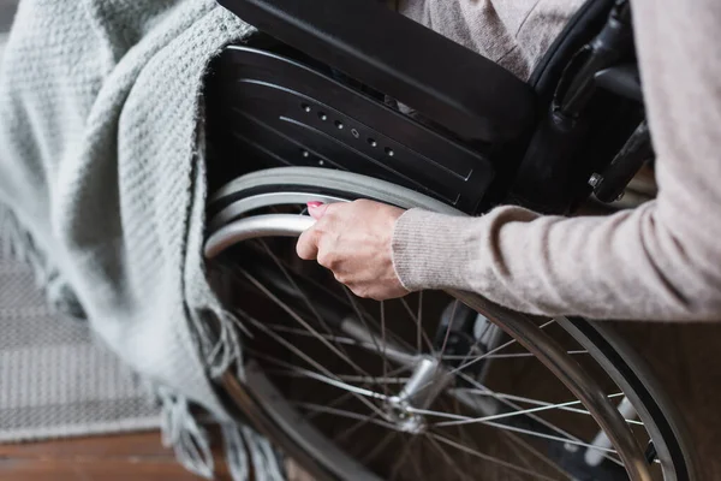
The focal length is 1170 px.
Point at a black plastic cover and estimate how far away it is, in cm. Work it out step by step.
Location: (332, 129)
Endpoints: (209, 88), (488, 182)
Size in pixels = sqrt((488 - 209)**2 + (182 - 88)**2) = 294 px
True size ~ 31.4 cm
Depth = focal length * true size / size in pixels = 1170 * 31.4 / 294 = 125.0 cm
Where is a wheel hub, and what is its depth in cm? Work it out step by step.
Location: (418, 395)
Endpoints: (398, 429), (439, 361)
Size in pixels = sqrt((439 - 398)**2 + (429 - 361)**2) = 79 px
True size ~ 10.1 cm
Depth = focal length * true size / size in pixels = 1170 * 10.1 / 79 = 149.6 cm
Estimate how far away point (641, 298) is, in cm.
101.4
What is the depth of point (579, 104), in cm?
110.5
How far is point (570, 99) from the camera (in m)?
1.11
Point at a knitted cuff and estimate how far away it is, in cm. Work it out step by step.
Location: (428, 250)
Endpoints: (423, 211), (434, 287)
Size in pixels = sqrt((434 - 423)**2 + (287 - 211)**2) = 77 px
True size ~ 7.4 cm
Depth = focal length * true size / size in pixels = 1170 * 7.4 / 77 = 112.4 cm
